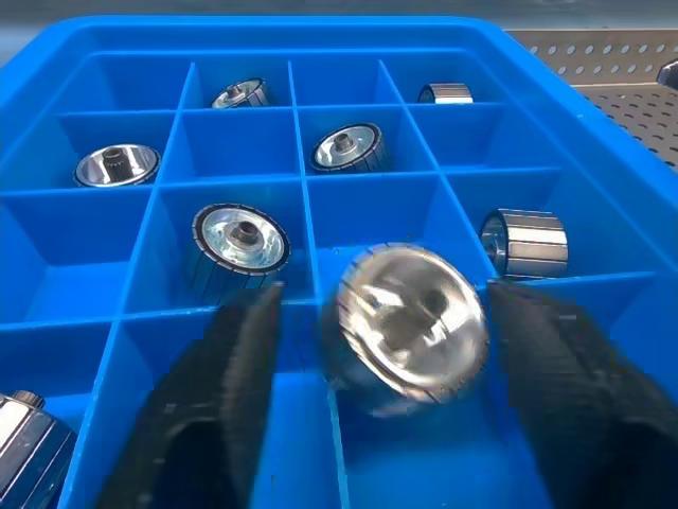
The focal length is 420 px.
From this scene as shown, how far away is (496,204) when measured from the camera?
17.1 centimetres

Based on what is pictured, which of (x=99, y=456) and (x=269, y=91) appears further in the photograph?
(x=269, y=91)

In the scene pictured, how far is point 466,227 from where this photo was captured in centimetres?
14.2

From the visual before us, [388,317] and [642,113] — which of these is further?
[642,113]

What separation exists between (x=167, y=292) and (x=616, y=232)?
154mm

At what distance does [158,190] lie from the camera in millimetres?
144

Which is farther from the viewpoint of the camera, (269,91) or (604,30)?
(604,30)

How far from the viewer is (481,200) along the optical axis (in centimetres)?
17.0

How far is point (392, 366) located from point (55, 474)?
0.275 feet

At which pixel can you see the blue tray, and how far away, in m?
(550, 95), 0.173 m

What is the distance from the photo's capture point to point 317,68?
0.739ft

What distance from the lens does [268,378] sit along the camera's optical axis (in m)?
0.092

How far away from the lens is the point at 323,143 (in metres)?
0.196

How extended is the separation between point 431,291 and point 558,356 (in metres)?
0.035

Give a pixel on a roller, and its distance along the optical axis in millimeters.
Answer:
[408, 322], 101 millimeters

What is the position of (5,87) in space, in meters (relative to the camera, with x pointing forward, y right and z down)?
(0.153, -0.124, -0.064)

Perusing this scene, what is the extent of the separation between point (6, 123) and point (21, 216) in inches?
1.40

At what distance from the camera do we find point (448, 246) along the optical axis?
15.6cm

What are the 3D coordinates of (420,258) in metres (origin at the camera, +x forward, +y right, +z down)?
(0.105, 0.020, 0.000)
